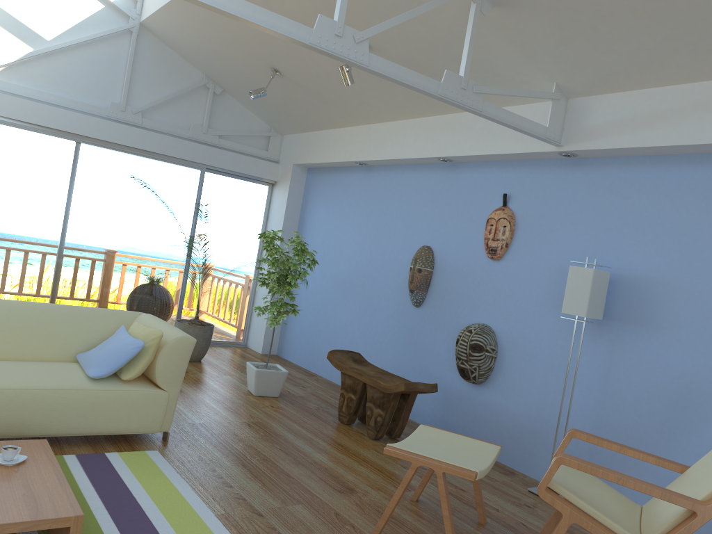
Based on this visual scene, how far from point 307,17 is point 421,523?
362 centimetres

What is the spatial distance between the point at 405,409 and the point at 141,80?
4.35 m

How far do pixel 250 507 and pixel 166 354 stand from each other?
1086 millimetres

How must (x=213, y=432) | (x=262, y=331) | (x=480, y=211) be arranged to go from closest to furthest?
(x=213, y=432) < (x=480, y=211) < (x=262, y=331)

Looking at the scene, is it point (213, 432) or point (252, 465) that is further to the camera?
point (213, 432)

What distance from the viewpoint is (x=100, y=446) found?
343cm

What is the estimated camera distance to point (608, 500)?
285cm

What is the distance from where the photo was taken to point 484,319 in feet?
15.4

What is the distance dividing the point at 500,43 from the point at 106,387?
3141 millimetres

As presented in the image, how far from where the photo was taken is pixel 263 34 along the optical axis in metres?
5.26

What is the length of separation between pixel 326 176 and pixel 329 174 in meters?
0.05

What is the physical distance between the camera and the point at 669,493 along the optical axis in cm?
242

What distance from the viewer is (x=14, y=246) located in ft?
19.1

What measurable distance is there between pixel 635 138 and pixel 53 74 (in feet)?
17.0

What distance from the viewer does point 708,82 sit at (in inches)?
133

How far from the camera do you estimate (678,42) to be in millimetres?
3218

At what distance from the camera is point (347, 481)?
11.6 ft

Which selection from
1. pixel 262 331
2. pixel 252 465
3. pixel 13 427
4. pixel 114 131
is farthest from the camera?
pixel 262 331

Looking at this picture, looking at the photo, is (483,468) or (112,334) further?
(112,334)

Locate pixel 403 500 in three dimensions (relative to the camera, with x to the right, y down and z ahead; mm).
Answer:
(263, 1287, 3401)

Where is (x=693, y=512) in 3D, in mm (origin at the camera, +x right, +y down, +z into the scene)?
(1327, 966, 2424)

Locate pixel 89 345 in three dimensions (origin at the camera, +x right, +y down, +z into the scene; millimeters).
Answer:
(-1699, 498, 3928)

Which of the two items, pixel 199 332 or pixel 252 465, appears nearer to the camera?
pixel 252 465
